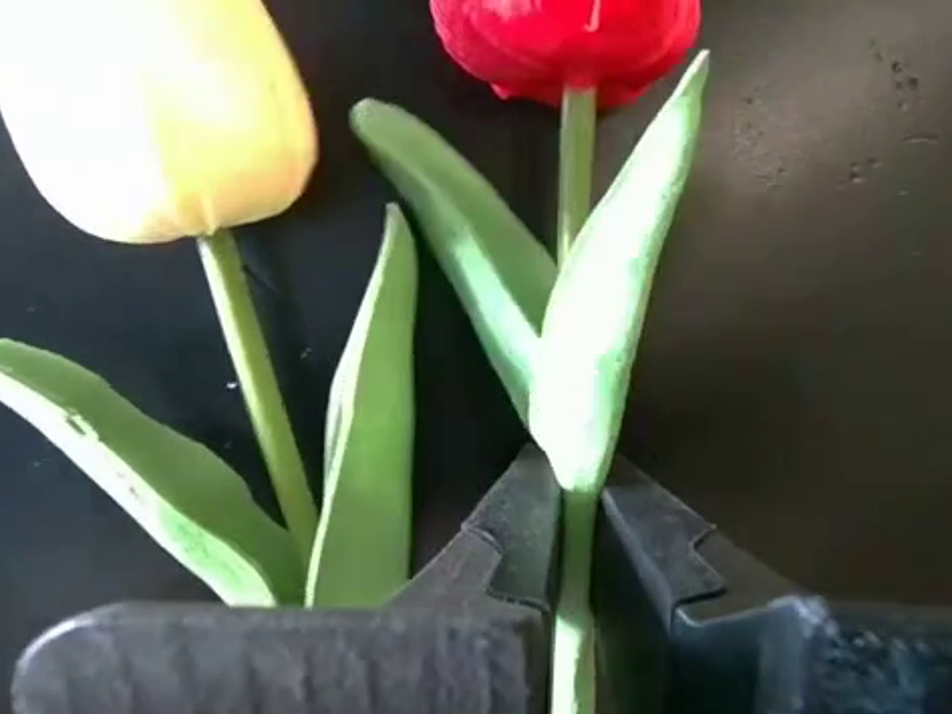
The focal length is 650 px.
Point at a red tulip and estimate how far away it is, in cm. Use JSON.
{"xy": [542, 47], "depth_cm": 8.0}
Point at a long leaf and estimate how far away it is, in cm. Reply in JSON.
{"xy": [157, 471], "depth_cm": 8.7}
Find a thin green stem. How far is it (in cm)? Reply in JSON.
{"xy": [574, 626], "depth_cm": 9.1}
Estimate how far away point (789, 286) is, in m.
0.10
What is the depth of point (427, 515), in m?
0.11
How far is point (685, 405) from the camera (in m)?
0.11
